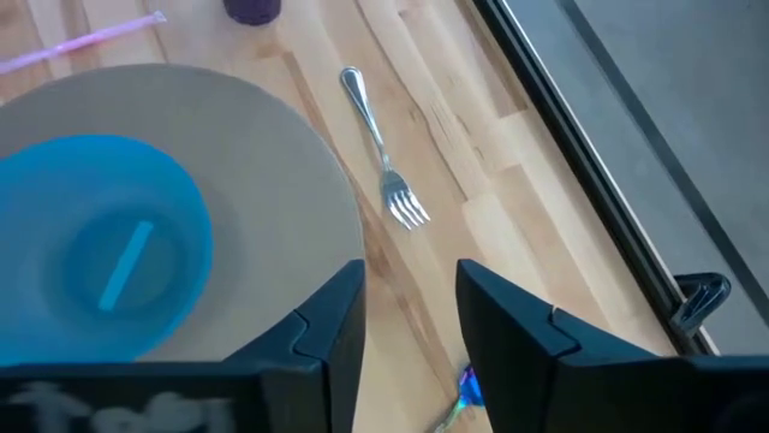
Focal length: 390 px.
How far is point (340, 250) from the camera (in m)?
0.36
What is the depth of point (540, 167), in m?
0.42
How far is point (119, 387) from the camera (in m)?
0.03
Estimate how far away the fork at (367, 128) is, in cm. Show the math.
Physical size ~ 17.9 cm
Edges: (341, 73), (414, 226)
Size in pixels = sqrt((414 - 341)**2 + (226 - 73)**2) = 170 px
Depth = focal length * physical size / size in pixels = 390 * 17.9 / 170 = 41.1 cm
